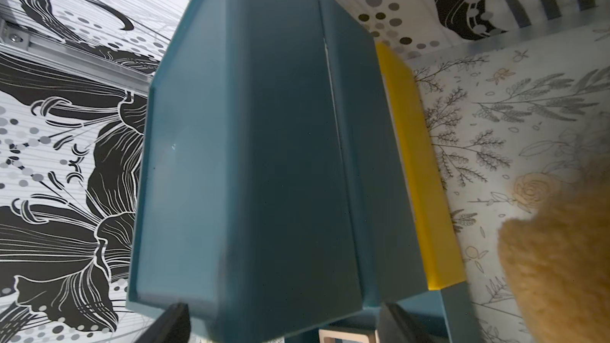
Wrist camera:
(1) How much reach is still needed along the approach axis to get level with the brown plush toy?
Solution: The axial distance from the jaws to the brown plush toy is 11 millimeters.
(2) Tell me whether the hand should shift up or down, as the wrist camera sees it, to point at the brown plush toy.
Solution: To line up on the brown plush toy, the camera view shows the gripper should go up.
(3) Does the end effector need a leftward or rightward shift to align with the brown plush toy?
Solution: In this image, the brown plush toy sits on the gripper's right.
